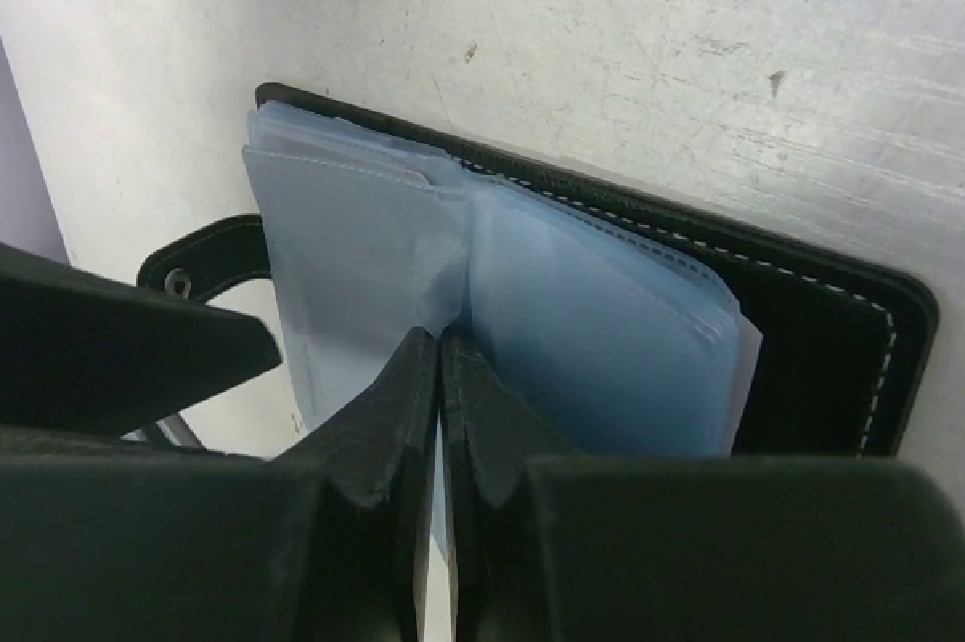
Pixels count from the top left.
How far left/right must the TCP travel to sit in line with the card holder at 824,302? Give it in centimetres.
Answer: 4.9 cm right.
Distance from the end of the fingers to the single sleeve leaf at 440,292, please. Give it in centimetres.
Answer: Around 1.5 cm.
